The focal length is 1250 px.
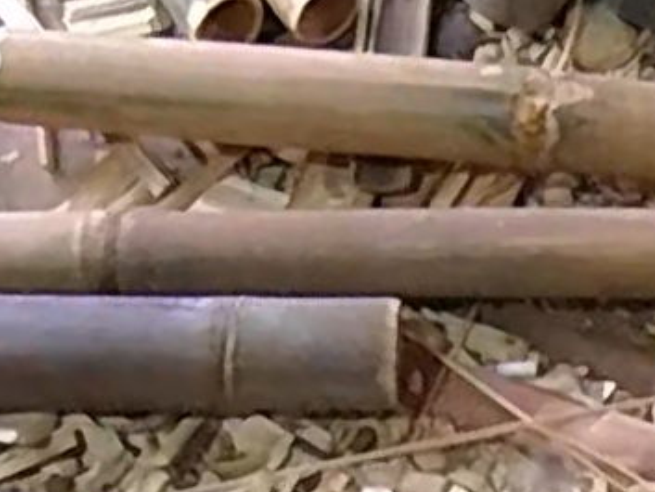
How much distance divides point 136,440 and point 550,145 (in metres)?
0.266

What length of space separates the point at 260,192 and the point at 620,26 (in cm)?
24.5

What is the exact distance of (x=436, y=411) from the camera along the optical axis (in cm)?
63.7

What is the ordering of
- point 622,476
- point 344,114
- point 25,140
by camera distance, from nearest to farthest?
point 622,476, point 344,114, point 25,140

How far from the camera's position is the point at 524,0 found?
0.757 metres

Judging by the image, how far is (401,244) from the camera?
63.7cm

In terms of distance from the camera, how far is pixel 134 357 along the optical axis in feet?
2.018

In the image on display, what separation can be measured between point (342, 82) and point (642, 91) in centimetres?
16.1

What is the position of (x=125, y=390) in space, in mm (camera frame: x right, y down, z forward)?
(-100, 72, 626)

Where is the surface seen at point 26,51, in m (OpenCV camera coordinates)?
(-0.165, -0.107, 0.702)

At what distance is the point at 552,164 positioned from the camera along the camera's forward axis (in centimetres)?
67.1

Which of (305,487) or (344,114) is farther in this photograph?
(344,114)

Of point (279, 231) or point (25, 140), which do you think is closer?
point (279, 231)

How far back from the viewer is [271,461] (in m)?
0.626

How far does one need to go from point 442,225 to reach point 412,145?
0.080 meters

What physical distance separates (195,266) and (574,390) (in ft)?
0.679

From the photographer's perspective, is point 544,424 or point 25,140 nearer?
point 544,424

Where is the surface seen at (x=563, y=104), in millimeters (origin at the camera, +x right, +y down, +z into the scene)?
(125, -75, 657)

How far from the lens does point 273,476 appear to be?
2.036 ft

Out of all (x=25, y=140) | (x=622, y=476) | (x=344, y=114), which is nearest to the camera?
(x=622, y=476)

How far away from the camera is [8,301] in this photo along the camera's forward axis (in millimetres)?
637

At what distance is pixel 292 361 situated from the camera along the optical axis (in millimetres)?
603

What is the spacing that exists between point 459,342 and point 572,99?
0.470 ft
